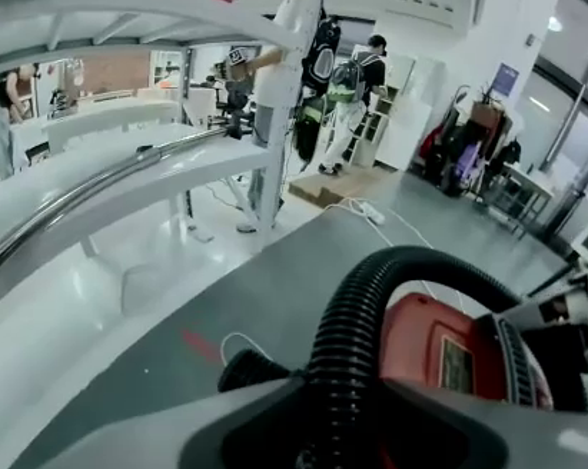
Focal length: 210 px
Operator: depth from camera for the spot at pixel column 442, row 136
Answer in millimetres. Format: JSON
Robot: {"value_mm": 2436}
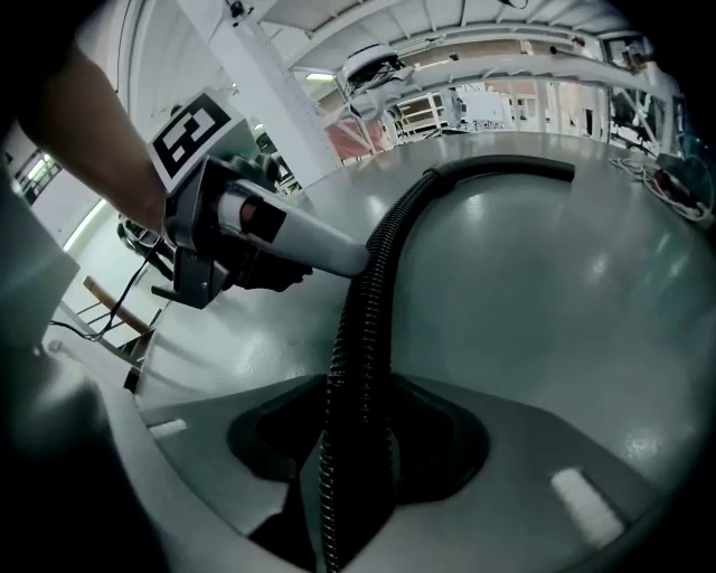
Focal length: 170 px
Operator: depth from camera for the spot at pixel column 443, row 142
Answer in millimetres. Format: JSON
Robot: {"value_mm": 548}
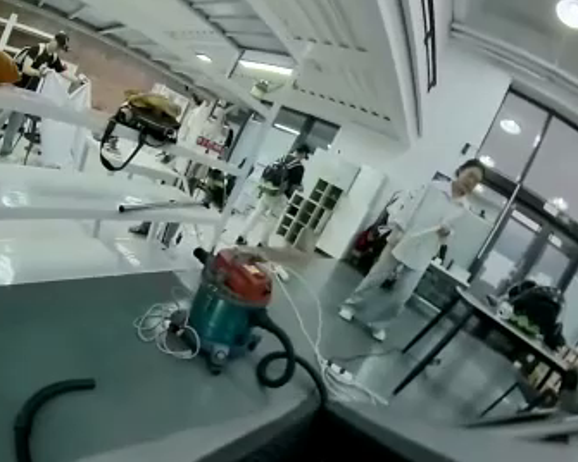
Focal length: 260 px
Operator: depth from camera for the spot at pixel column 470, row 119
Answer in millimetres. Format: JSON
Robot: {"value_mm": 3804}
